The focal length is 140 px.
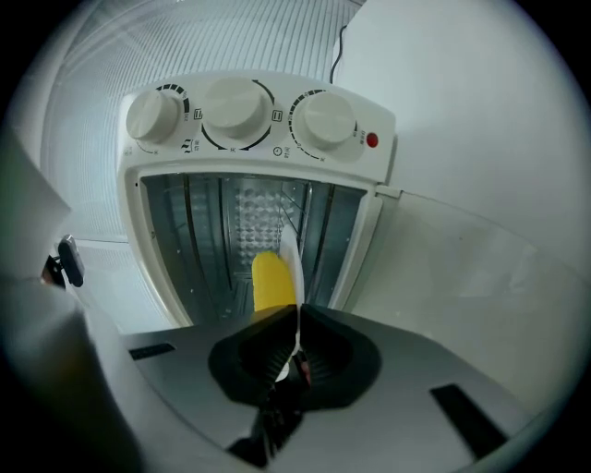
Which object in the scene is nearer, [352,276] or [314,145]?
[314,145]

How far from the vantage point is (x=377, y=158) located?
102 mm

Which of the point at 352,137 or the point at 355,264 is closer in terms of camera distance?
the point at 352,137

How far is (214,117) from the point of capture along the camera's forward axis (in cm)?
6.2

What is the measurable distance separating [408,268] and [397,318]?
54 mm

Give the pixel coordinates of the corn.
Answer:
(272,283)

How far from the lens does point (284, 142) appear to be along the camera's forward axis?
0.273 feet

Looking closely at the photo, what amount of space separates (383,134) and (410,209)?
73 mm

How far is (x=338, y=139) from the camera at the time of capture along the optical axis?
0.080 meters

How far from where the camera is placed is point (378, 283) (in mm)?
146

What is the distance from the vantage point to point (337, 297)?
0.184 m

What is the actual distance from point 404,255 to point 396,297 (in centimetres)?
4.5

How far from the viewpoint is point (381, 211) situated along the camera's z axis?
0.128 meters

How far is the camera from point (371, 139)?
0.094 metres

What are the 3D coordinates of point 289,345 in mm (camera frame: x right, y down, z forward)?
(-6, 84, 92)

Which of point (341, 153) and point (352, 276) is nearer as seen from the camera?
point (341, 153)

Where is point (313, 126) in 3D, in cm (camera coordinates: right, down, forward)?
(1.1, -7.1, 7.5)

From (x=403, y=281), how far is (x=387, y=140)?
13.3 centimetres
